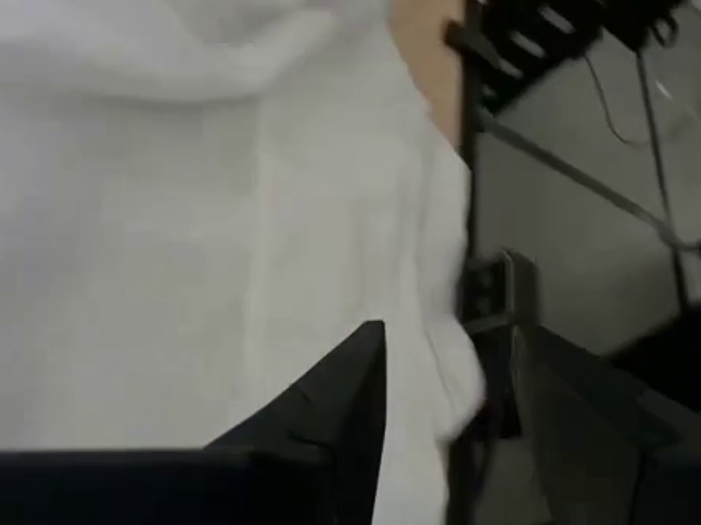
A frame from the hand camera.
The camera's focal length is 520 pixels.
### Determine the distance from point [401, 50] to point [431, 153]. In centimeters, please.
Roughly 9.1 cm.

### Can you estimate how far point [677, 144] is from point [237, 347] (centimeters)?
They're about 283.3 cm apart.

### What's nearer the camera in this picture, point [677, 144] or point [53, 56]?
Should be point [53, 56].

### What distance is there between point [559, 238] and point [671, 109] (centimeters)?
About 145.9 cm.

